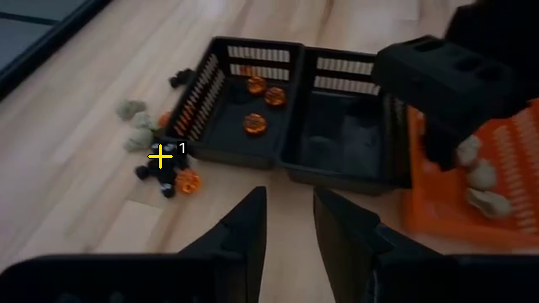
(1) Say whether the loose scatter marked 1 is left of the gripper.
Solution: Yes
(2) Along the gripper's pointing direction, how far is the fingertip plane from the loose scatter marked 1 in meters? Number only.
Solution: 0.182
